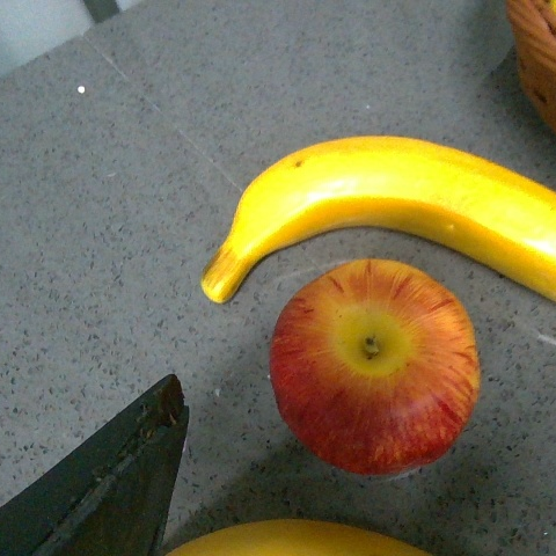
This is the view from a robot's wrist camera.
Is the banana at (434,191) located left or right of the gripper in the camera view?
Answer:
Right.
Image-space vertical direction needed to move the apple onto the banana: up or down?
Answer:
Up.
Which lateral direction should the apple be displaced in so that it is horizontally centred in the frame, the camera remaining stationary?
Answer:
Left.
